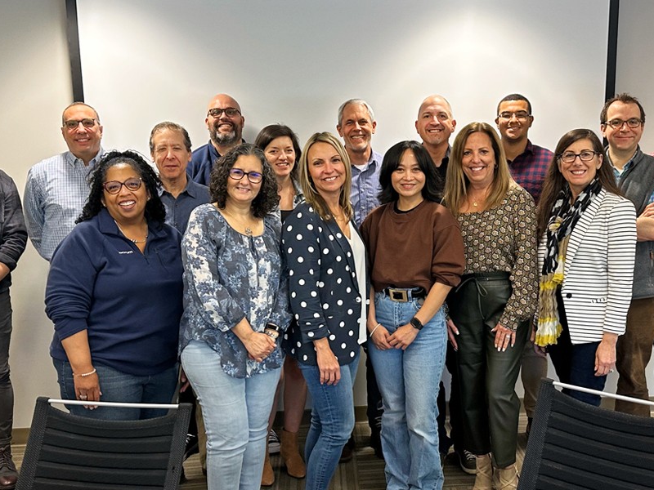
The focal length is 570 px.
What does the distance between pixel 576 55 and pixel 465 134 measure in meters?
1.43

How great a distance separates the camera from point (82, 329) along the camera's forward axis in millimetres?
1911

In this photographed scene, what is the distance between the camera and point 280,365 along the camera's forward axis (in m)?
2.06

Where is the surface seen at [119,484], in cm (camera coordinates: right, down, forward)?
(-54, 63, 148)

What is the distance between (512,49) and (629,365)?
71.4 inches

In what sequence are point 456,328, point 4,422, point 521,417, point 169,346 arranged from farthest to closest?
point 521,417, point 4,422, point 456,328, point 169,346

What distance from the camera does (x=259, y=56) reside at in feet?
10.4

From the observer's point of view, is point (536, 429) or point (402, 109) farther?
point (402, 109)

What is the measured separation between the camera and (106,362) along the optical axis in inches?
77.5

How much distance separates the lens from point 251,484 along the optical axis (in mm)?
2105

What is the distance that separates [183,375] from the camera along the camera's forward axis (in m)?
2.63

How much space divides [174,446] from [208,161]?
1.88 metres

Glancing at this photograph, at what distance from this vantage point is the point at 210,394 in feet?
6.36

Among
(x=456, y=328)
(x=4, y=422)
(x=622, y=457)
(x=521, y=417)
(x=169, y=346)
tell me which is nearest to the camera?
(x=622, y=457)

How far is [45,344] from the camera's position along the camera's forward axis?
324 centimetres

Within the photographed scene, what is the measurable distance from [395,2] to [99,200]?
2.06 metres

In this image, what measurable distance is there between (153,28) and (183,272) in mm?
1688

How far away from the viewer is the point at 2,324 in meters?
2.78

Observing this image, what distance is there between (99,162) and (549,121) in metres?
2.51

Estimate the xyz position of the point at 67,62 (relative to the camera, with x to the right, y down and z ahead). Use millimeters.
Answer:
(-1418, -998, 3105)

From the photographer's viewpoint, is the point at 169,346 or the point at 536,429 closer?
the point at 536,429

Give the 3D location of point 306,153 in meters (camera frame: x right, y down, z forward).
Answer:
(-0.08, -0.34, 2.15)

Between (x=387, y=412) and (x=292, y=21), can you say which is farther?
(x=292, y=21)
